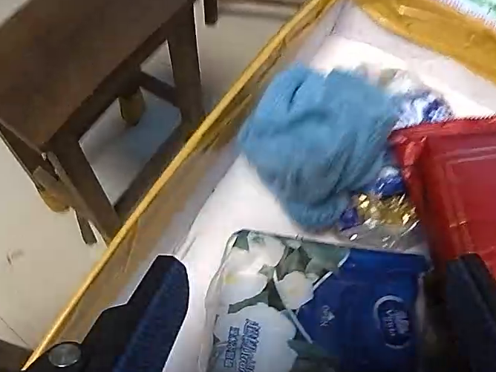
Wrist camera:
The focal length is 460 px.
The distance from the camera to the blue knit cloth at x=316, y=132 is 152 mm.
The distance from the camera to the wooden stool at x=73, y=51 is 595 mm.
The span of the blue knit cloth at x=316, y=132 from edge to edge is 48 mm.
